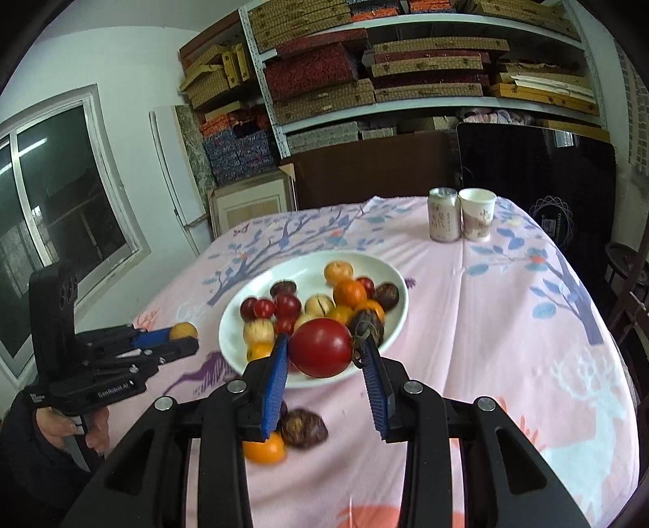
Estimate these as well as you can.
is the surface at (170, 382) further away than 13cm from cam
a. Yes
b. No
a.
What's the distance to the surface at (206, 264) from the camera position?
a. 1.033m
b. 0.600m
b.
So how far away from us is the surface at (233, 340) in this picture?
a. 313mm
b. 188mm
a.
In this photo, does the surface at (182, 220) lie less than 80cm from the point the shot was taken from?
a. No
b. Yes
a.
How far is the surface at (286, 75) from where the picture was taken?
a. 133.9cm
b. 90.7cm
b.
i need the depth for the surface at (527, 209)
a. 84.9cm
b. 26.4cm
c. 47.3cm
a.
